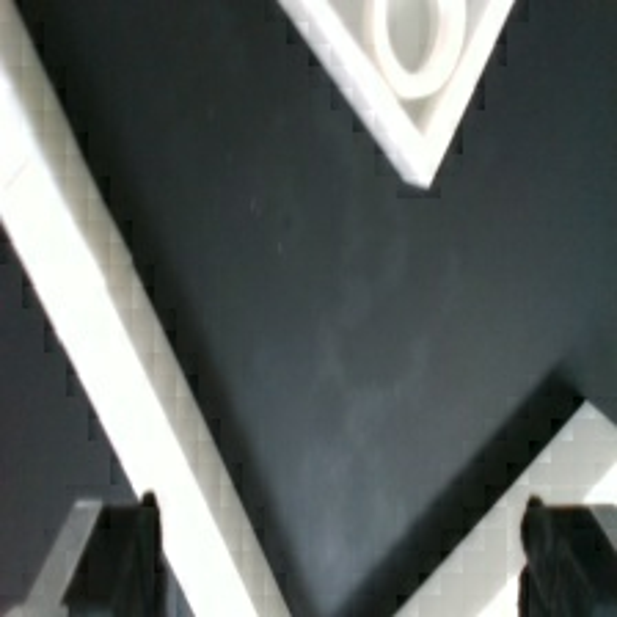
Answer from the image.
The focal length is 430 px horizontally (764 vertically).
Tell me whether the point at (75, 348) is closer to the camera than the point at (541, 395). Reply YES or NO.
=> YES.
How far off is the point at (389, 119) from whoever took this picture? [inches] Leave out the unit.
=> 6.2
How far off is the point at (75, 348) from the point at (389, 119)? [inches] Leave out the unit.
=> 4.8
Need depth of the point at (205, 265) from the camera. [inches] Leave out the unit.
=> 7.4
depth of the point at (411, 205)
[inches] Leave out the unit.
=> 7.5
